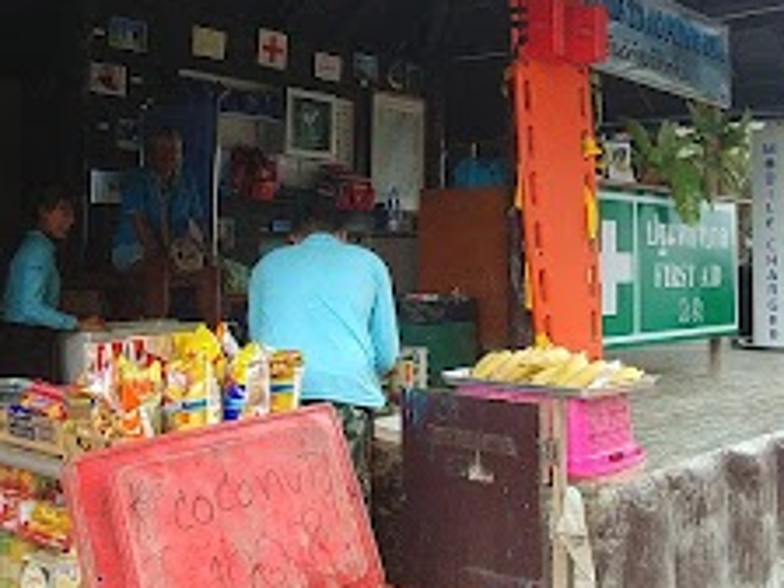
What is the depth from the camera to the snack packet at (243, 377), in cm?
321.9
